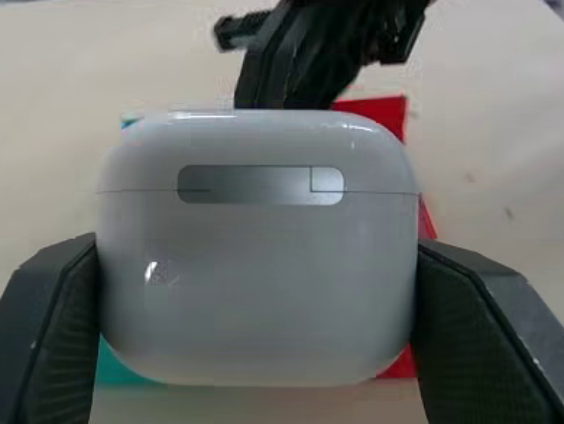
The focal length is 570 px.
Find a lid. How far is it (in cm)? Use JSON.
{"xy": [164, 143], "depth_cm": 8.7}
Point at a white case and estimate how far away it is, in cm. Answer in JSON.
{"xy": [258, 233], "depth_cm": 8.7}
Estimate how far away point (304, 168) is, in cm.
8.7
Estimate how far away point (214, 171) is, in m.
0.087
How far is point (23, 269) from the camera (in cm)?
8.3
